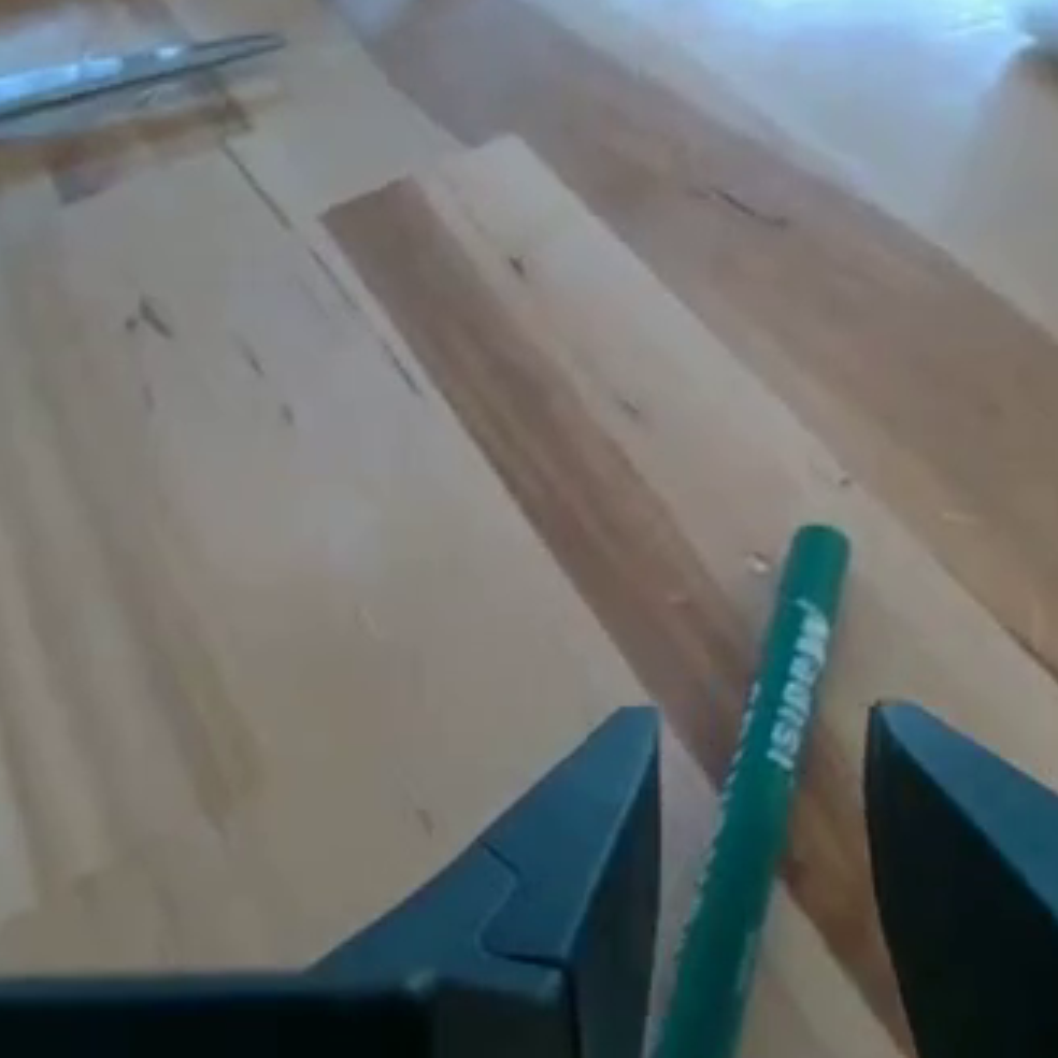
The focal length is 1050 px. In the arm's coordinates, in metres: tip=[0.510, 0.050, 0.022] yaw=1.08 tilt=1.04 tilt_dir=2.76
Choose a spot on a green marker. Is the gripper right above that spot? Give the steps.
Green marker: at (756, 788)
Going straight down, the gripper lands at: (775, 817)
Gap right in the image: about -0.002 m
Gap up in the image: about 0.004 m
Image right, in the arm's axes = (cos(yaw), sin(yaw)) = (cos(1.08), sin(1.08)) = (0.471, 0.882)
Image up, in the arm's axes = (-sin(yaw), cos(yaw)) = (-0.882, 0.471)
Move = gap right * image right + gap up * image up = -0.002 * (0.471, 0.882) + 0.004 * (-0.882, 0.471) = (-0.004, 0.000) m
Target = tip + move = (0.510, 0.050) + (-0.004, 0.000) = (0.506, 0.050) m
Distance to move = sqrt((-0.004)^2 + 0.000^2) = 0.004 m
Lined up (within 0.02 m)? 0.004 < 0.02, so yes
